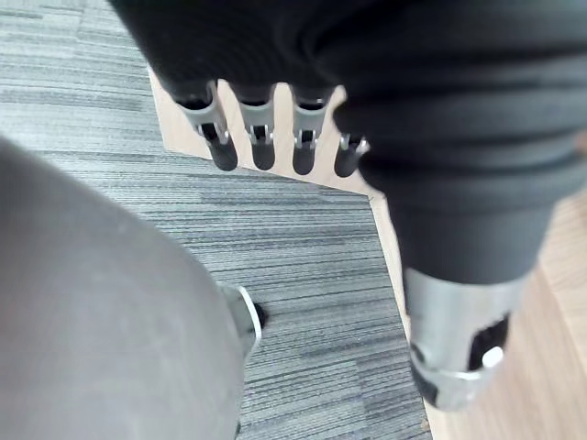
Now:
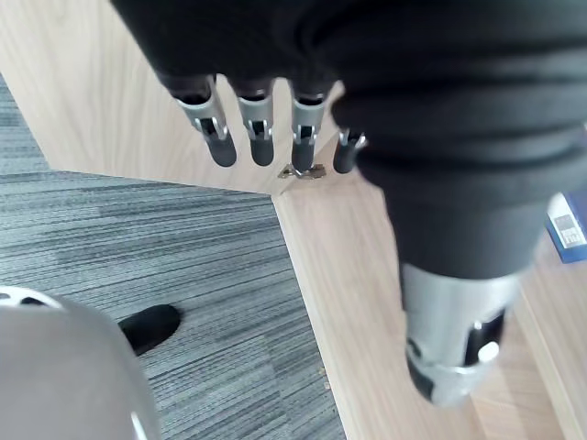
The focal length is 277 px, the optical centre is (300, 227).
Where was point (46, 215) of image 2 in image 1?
[153, 195]
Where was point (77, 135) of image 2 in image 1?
hidden
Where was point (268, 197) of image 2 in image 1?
[366, 201]
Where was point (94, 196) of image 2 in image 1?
[197, 182]
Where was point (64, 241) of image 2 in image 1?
[165, 222]
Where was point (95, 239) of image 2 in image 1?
[194, 224]
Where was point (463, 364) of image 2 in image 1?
on the gripper
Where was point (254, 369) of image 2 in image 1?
[341, 403]
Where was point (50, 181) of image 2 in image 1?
[161, 163]
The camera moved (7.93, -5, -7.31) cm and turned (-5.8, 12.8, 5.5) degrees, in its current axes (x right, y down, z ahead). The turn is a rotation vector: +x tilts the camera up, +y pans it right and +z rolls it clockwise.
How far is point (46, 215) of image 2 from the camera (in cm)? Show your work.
Same point in image 1: (153, 195)
Lens distortion: small
With the camera's turn undone = (153, 195) rotated by (5.8, -12.8, -5.5) degrees = (53, 179)
Disparity in y = 179 - 215 = -36 px
Pixels from centre = 179 - 227 = -48 px
Depth = (focal length · move down - pixels from centre · move ahead) / disparity = (277 · (-5) - (-48) · (-7.31)) / (-36) = (-1385 - 350.88) / (-36) = -1735.88 / (-36) = 48.2 cm
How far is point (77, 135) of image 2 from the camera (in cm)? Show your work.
Same point in image 1: hidden, so can't triangulate
Depth ≈ 37.1 cm
